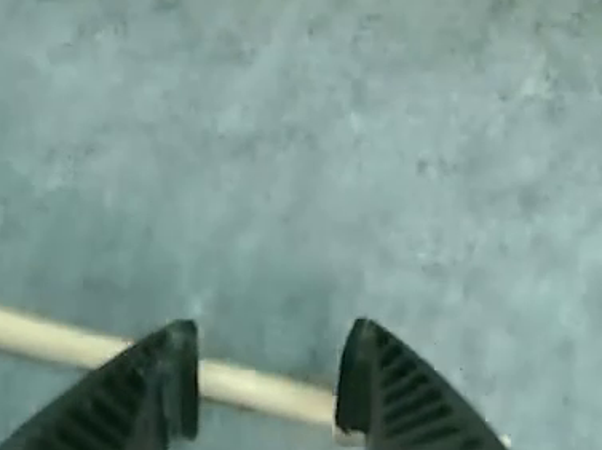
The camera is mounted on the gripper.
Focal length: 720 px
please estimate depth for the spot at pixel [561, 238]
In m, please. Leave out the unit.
0.171

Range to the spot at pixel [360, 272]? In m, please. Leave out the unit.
0.163

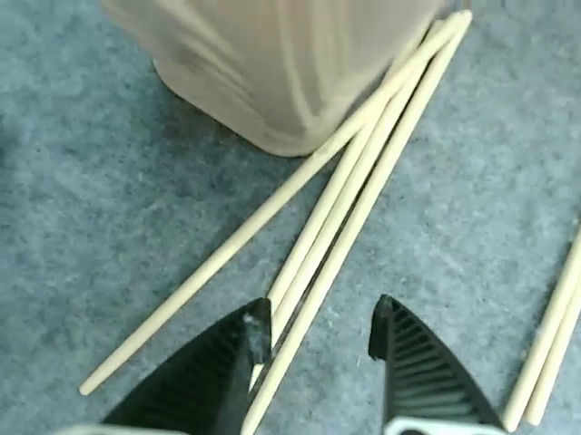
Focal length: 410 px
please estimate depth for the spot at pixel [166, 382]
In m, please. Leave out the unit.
0.087

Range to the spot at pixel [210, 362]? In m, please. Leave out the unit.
0.094

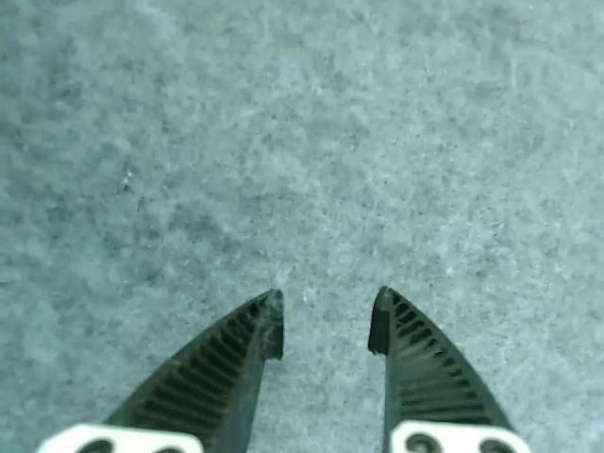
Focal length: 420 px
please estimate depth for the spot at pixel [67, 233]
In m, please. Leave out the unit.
0.131

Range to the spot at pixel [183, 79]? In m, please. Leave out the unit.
0.140

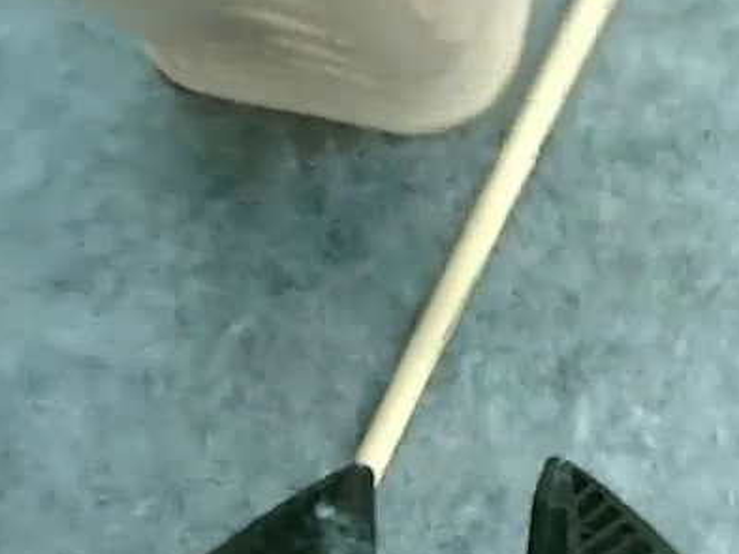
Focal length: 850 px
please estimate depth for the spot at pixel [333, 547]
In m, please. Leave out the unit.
0.111

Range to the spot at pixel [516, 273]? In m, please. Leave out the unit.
0.166

